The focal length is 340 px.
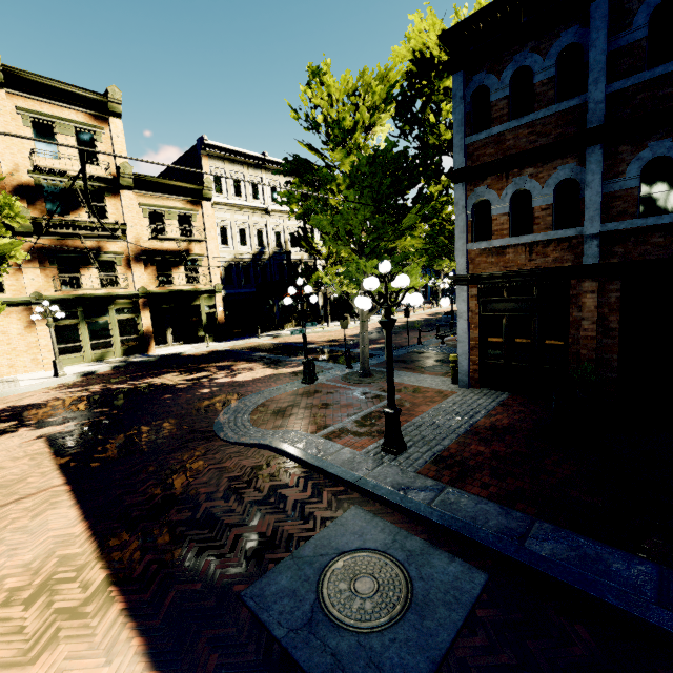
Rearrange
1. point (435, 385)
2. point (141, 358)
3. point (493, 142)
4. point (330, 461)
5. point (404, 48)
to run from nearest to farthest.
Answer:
point (330, 461), point (493, 142), point (435, 385), point (404, 48), point (141, 358)

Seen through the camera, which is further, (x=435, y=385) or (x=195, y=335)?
(x=195, y=335)

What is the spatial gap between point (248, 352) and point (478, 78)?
1630 centimetres

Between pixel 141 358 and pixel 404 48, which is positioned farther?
pixel 141 358

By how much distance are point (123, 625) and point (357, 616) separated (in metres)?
2.51

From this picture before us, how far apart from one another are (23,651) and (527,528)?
5773mm

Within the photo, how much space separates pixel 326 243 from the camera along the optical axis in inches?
446

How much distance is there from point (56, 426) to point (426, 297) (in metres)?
63.6

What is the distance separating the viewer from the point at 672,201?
682cm

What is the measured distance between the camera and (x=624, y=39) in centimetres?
681

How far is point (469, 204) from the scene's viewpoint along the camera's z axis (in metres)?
9.39

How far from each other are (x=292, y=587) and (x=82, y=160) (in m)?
5.51

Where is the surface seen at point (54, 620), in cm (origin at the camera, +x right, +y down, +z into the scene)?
(-312, 315, 372)

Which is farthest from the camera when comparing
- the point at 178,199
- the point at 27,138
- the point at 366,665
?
the point at 178,199

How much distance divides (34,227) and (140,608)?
2109 centimetres

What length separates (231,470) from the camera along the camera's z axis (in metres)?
6.65

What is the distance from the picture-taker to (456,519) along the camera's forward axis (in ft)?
15.1

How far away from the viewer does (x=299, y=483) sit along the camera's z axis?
238 inches

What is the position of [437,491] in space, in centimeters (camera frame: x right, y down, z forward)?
(159, 243, 527)

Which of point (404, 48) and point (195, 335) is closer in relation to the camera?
point (404, 48)

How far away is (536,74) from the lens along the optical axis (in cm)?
789

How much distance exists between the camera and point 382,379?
38.7 ft

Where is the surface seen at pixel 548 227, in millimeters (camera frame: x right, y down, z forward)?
(5165, -2653, 8203)
